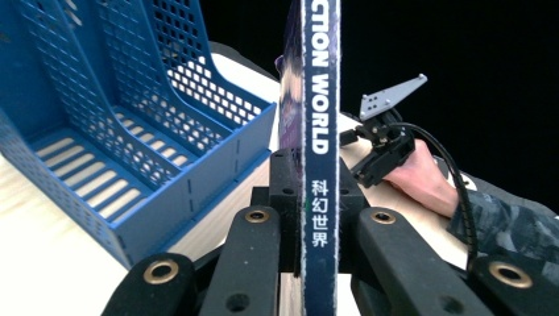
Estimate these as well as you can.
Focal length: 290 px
Measured from the camera, the surface at (79, 248) is 12.3 inches away.
The surface at (321, 286) is at a depth of 2.6 inches.
The estimated depth of the surface at (115, 71) from the camera is 16.8 inches.
